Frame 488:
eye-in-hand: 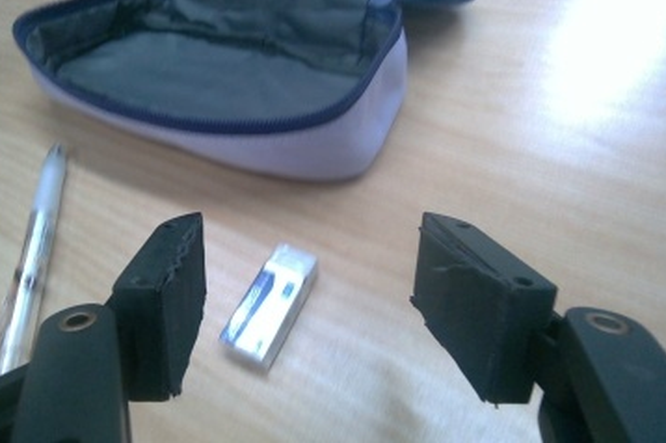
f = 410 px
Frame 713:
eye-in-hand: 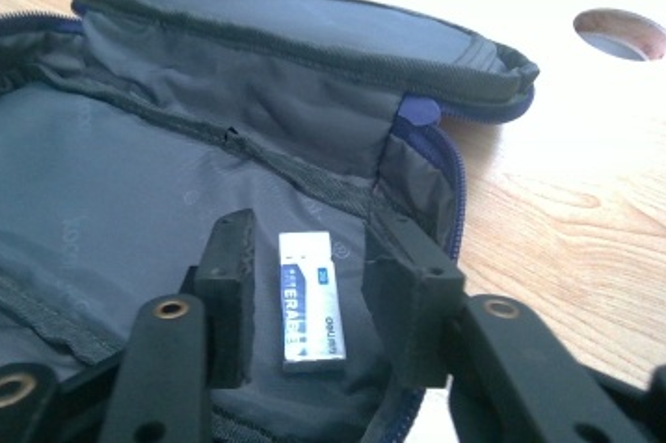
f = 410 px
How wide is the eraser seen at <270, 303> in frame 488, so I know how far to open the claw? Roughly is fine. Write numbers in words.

Two centimetres.

